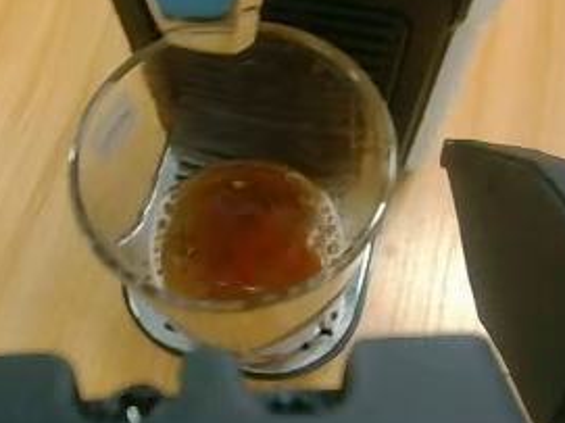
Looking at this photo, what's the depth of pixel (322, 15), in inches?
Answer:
Approximately 5.8 in
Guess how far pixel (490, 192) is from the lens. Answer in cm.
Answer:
Approximately 11.0 cm
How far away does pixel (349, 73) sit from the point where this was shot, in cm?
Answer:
Approximately 14.1 cm
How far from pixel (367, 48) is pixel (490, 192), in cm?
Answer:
Approximately 6.0 cm
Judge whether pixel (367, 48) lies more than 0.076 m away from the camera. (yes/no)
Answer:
Yes
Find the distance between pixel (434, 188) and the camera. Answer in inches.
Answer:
Approximately 9.9 in
